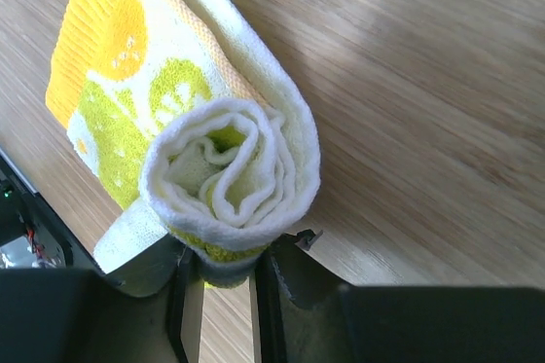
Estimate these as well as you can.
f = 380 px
fingertips to the roll seen at (229, 173) (cm): 5.2
